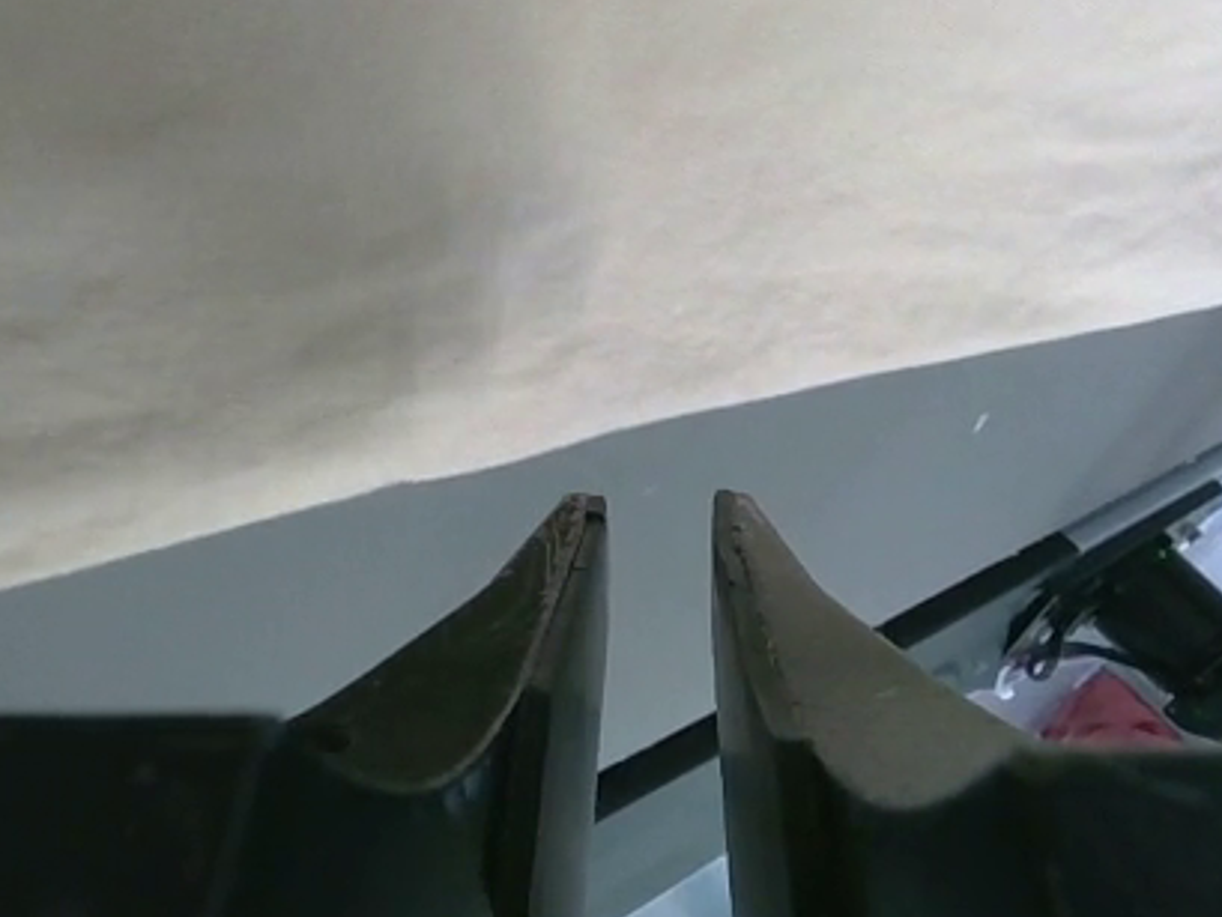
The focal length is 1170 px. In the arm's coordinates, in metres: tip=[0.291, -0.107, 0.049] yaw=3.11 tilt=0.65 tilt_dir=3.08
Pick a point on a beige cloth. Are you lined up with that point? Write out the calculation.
Beige cloth: at (258, 85)
Going straight down, the gripper lands at: (518, 365)
Gap right in the image ≈ -0.022 m
Gap up in the image ≈ 0.060 m
Image right, in the arm's axes = (cos(yaw), sin(yaw)) = (cos(3.11), sin(3.11)) = (-1.000, 0.032)
Image up, in the arm's axes = (-sin(yaw), cos(yaw)) = (-0.032, -1.000)
Move = gap right × image right + gap up × image up = -0.022 × (-1.000, 0.032) + 0.060 × (-0.032, -1.000) = (0.020, -0.061) m
New position = tip + move = (0.291, -0.107) + (0.020, -0.061) = (0.311, -0.168) m
Distance to move = √(0.020² + (-0.061)²) = 0.064 m
Lined up (within 0.02 m)? 0.064 ≥ 0.02, so no
